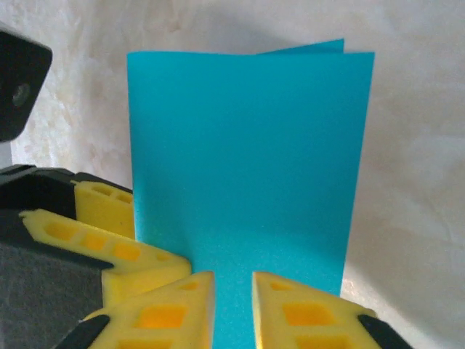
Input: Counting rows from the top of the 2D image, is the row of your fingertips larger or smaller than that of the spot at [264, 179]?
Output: larger
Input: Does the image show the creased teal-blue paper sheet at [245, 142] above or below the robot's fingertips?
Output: above
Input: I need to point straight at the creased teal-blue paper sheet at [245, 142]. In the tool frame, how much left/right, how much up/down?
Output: 5 millimeters to the right, 37 millimeters up
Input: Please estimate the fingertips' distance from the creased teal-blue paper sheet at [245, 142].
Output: about 51 millimeters
